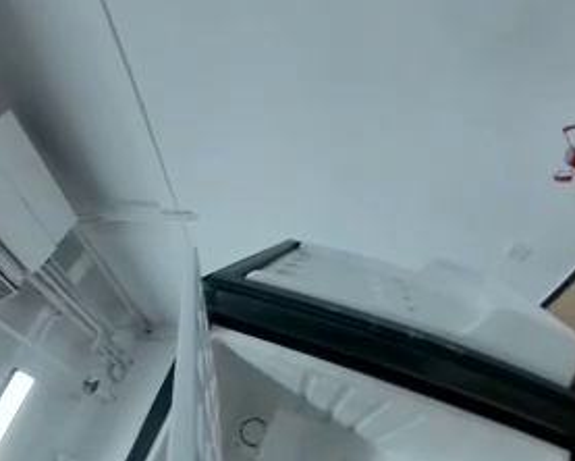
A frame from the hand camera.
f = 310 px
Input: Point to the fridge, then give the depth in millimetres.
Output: x=407, y=459, 391 mm
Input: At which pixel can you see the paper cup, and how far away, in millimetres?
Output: I can't spot any paper cup.
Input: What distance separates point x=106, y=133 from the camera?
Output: roughly 1668 mm
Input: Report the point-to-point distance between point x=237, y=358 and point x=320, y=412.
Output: roughly 149 mm
